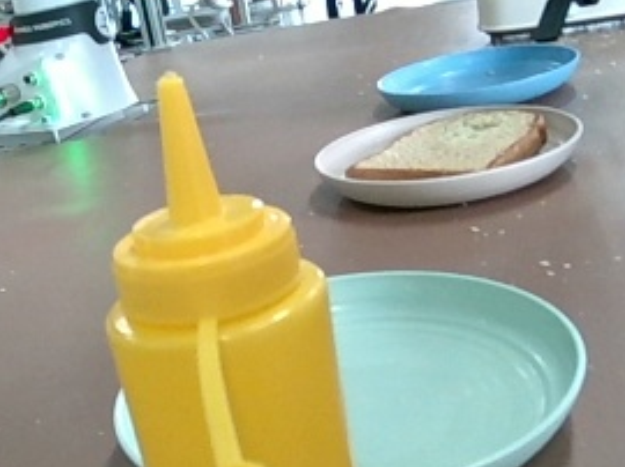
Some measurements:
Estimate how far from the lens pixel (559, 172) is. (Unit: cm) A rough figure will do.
Approximately 67 centimeters
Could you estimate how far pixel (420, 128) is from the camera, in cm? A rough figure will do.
Approximately 76 centimeters
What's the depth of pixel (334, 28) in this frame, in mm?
Approximately 1637 millimeters
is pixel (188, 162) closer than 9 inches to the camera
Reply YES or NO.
YES
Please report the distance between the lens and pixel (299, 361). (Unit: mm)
Approximately 181 millimeters
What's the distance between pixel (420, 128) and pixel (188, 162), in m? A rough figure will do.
Approximately 0.59 meters
